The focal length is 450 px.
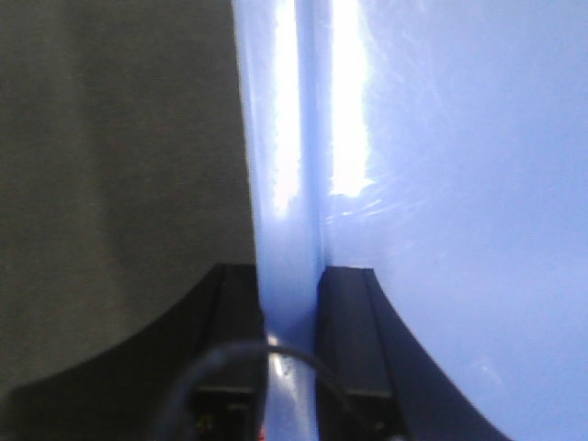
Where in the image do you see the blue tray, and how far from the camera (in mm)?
[459, 230], 159 mm

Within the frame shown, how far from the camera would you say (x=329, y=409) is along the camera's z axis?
0.274ft

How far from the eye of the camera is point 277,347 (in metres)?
0.104

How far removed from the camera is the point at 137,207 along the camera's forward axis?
334mm

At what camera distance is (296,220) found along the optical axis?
0.108 meters

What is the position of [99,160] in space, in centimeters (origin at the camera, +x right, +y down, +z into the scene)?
(-13.8, -3.0, 34.3)

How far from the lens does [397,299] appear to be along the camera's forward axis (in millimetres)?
166

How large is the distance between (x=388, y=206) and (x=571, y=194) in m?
0.061

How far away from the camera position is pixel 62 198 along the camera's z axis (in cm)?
34.6

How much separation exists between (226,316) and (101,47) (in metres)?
0.319

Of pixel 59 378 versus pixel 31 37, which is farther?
pixel 31 37

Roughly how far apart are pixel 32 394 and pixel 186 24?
1.075 ft

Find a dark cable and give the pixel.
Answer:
[294,353]

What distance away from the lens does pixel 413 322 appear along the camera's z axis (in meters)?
0.170

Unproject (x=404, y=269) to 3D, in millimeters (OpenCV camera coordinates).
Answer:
(44, 25, 163)

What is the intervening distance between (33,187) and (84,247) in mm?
62

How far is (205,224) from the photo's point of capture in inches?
13.19

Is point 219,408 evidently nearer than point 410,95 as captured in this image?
Yes

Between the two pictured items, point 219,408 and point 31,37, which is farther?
point 31,37
